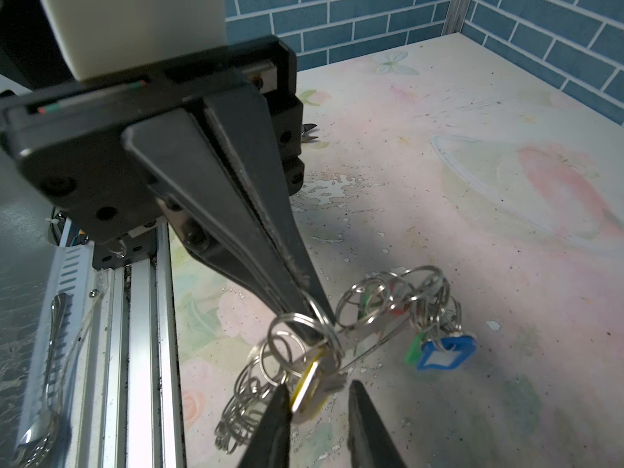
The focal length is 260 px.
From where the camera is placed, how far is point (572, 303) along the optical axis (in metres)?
0.27

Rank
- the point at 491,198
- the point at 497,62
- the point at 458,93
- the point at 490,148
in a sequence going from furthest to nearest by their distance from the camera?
the point at 497,62 > the point at 458,93 > the point at 490,148 > the point at 491,198

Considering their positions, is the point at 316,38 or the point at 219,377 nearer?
the point at 219,377

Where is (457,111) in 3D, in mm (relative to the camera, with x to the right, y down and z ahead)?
(255, -200, 466)

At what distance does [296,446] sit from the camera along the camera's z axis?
0.21 metres

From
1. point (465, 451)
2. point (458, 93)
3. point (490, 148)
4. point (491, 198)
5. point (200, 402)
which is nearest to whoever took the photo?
point (465, 451)

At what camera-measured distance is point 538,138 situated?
415 millimetres

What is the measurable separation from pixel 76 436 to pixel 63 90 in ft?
0.94

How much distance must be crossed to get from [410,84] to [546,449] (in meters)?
0.54

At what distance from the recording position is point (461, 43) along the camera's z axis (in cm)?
61.3

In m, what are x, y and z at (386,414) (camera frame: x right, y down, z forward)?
(0.064, 0.146, 0.221)

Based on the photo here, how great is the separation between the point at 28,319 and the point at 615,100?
2.911 feet

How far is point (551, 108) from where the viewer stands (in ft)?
1.50

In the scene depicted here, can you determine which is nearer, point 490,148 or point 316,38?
point 490,148

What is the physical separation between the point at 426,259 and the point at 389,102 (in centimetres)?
31.8

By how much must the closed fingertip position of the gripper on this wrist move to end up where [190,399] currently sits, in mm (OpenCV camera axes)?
(-112, 89, 146)

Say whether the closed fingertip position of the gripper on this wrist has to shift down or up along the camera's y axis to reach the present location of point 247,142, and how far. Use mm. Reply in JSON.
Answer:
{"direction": "up", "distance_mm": 79}

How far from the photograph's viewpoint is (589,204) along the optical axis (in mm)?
338

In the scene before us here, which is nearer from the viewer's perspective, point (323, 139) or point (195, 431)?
point (195, 431)

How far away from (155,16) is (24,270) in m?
0.40

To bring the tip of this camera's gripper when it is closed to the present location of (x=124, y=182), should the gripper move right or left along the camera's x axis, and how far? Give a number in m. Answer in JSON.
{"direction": "left", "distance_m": 0.060}

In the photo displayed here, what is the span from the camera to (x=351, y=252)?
0.32 metres

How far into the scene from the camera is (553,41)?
1.659 feet

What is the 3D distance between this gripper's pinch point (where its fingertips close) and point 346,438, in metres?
0.16

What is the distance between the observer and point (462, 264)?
11.77 inches

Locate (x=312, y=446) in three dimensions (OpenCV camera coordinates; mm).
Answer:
(1, 164, 211)

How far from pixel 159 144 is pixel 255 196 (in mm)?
28
